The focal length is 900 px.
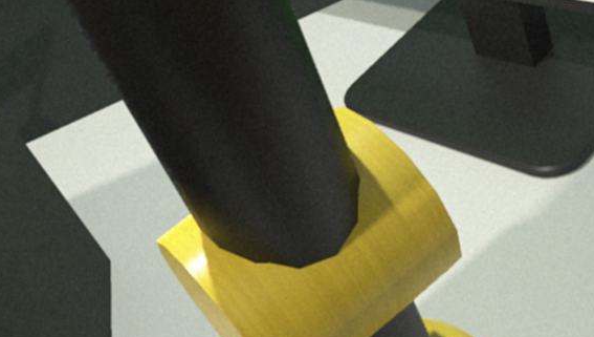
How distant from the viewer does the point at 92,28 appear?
0.287m

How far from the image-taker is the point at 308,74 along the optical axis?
0.326m

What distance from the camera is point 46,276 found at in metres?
0.580

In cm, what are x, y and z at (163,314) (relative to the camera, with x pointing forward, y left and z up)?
(64.8, 9.6, -10.5)

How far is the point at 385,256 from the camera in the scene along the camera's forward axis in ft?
1.221

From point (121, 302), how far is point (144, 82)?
407 millimetres

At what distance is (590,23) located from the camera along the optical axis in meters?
0.696

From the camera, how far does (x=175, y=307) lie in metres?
0.649

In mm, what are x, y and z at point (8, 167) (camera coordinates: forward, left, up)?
(591, 192, 1)

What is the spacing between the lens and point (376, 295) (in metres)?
0.374

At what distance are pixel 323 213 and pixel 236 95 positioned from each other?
0.071 metres

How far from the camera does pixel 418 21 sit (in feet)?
2.577

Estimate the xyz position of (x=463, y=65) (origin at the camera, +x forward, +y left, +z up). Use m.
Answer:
(0.716, -0.131, 0.081)

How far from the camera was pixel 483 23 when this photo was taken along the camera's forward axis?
2.258 feet

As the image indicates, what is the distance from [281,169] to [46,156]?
59.5cm
